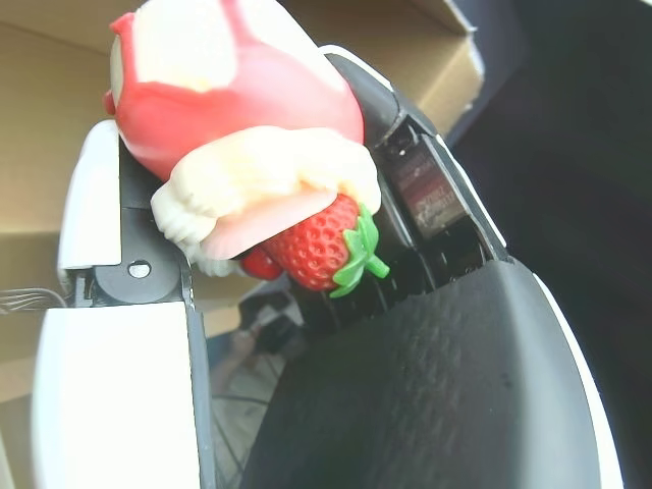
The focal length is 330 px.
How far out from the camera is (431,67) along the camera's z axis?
0.622ft

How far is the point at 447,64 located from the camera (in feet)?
0.61
